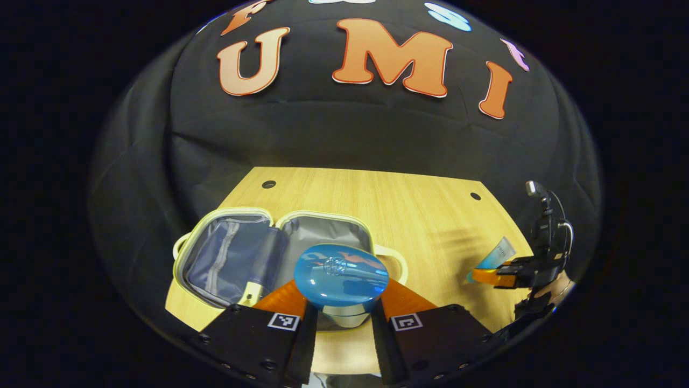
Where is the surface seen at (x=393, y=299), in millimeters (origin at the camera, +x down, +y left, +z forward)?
(76, -33, 90)

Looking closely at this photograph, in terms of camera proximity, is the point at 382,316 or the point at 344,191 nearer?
the point at 382,316

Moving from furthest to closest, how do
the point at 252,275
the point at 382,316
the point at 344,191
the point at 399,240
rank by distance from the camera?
the point at 344,191 > the point at 399,240 > the point at 252,275 > the point at 382,316

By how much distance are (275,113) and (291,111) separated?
2.53 inches

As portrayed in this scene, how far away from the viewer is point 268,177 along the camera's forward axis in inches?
27.38

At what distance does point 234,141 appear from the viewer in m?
0.599

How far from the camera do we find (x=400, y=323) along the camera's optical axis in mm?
60

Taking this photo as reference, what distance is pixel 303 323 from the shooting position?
67 millimetres

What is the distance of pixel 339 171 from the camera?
743 millimetres

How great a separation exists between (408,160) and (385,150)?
0.380 feet

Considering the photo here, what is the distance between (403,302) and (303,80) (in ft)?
2.016

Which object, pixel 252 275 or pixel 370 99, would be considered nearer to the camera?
pixel 252 275

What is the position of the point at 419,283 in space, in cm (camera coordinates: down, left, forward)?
(22.9, -17.9, 32.9)

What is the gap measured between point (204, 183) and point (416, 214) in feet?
3.210

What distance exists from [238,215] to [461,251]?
2.155ft

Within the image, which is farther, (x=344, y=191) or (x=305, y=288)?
(x=344, y=191)

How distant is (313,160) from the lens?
689mm

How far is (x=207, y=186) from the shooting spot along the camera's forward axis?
0.689m

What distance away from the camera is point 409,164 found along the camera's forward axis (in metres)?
0.668

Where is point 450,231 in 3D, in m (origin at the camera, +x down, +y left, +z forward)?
(0.126, -0.340, 0.464)

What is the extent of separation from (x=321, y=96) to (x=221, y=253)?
0.592 m

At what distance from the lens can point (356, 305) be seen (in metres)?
0.083

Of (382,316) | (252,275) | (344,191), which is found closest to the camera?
(382,316)
